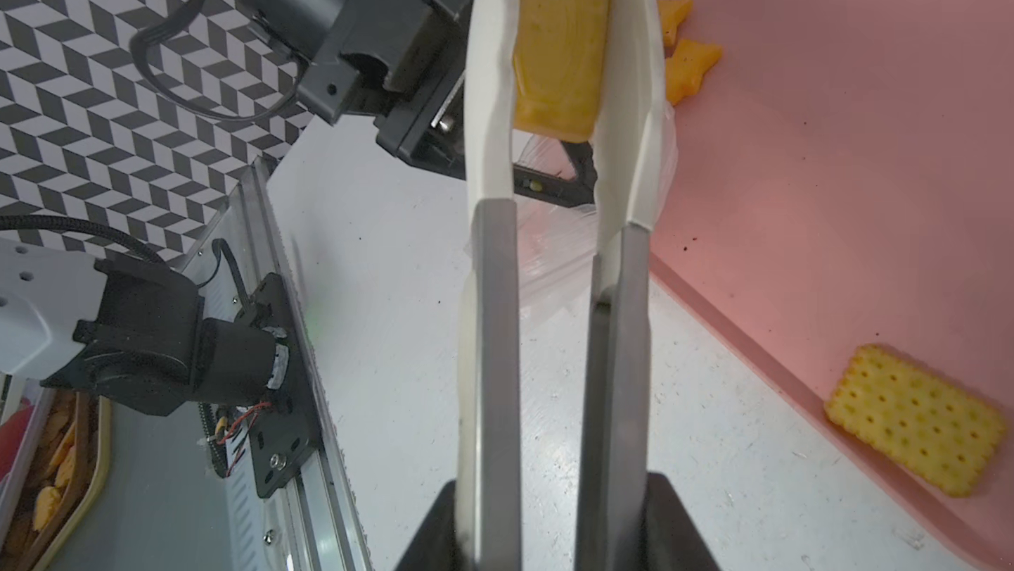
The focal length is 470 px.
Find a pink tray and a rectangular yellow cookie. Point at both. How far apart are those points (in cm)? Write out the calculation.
Pink tray: at (920, 191), depth ~ 19.7 cm
Rectangular yellow cookie: at (925, 422), depth ~ 16.4 cm
Gap in the image plane ~ 8.2 cm
Depth gap = 19.7 - 16.4 = 3.3 cm
Distance = sqrt(gap in the image plane**2 + depth gap**2) = sqrt(8.2**2 + 3.3**2) = 8.8 cm
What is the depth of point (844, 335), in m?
0.194
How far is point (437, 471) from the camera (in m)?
0.280
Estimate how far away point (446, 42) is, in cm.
16.8
